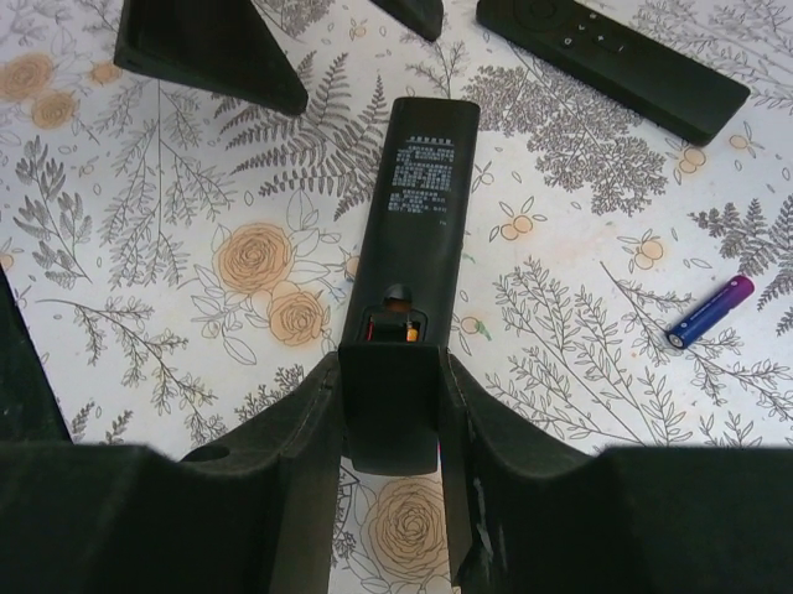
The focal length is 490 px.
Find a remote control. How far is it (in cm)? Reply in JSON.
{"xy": [664, 86], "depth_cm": 24.5}
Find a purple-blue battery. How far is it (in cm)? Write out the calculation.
Position in the image: (687, 333)
Edges: (671, 344), (750, 279)
Span in the image = sqrt((750 - 671)^2 + (344 - 279)^2) = 102 px
Physical span ≈ 4.5 cm
Distance from the camera = focal length * physical span / span in the image = 490 * 4.5 / 102 = 21.6 cm
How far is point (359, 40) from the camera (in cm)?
29.3
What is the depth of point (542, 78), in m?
0.27
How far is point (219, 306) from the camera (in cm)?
23.7
